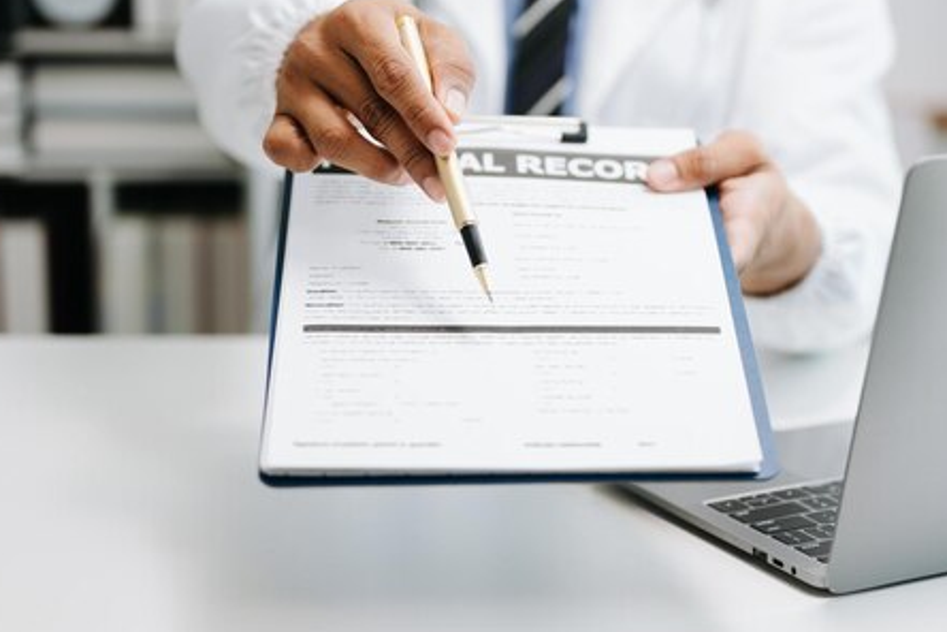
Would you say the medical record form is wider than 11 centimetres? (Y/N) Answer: Y
